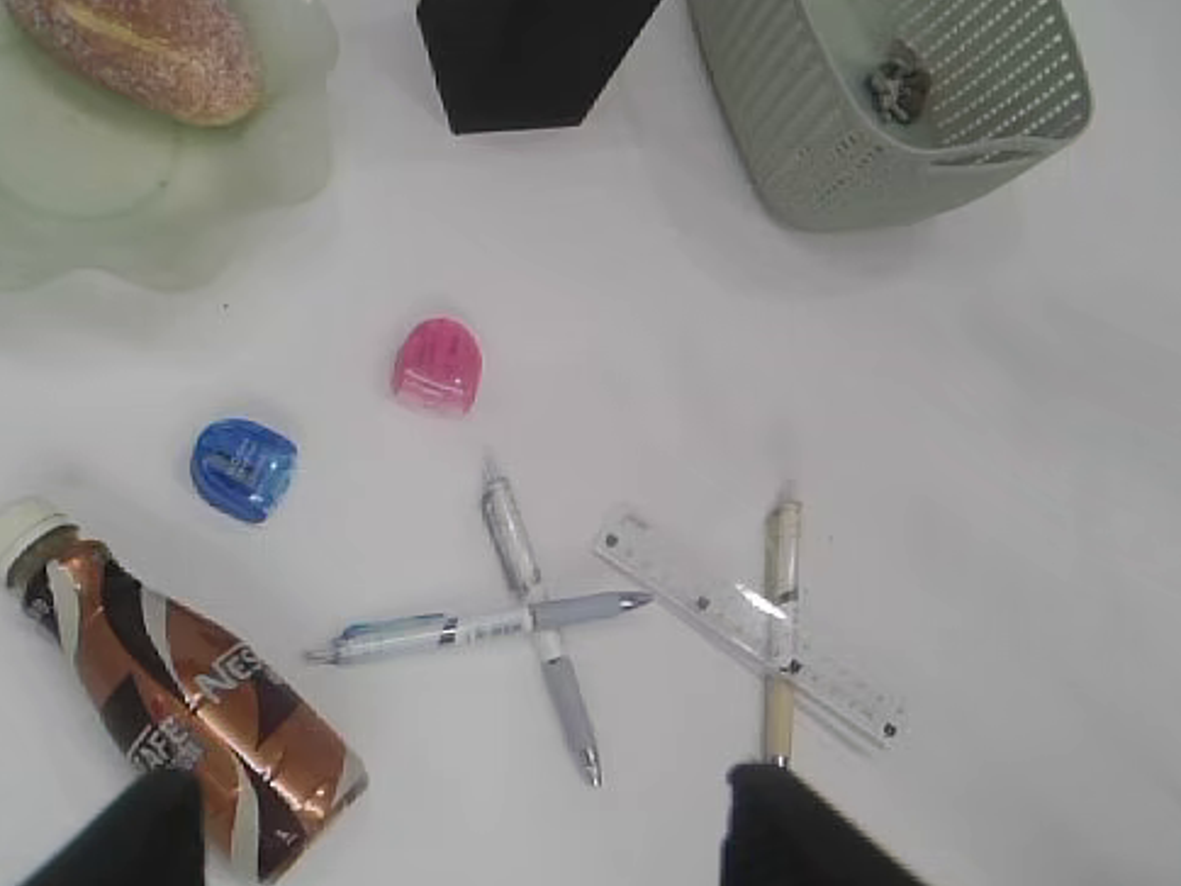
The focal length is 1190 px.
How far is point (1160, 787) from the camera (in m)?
0.593
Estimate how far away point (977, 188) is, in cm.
60.1
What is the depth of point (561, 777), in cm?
50.4
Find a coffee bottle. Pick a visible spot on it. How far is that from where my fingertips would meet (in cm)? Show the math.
Where the fingertips would meet: at (468, 849), depth ≈ 12.0 cm
Coffee bottle: at (191, 699), depth ≈ 41.3 cm
Forward = object depth - fingertip depth = 41.3 - 12.0 = 29.3 cm
Right of the fingertips ≈ -9.0 cm
Down from the fingertips ≈ 2.5 cm
Distance = √(forward² + right² + down²) = √(29.3² + (-9.0)² + 2.5²) = 30.8 cm
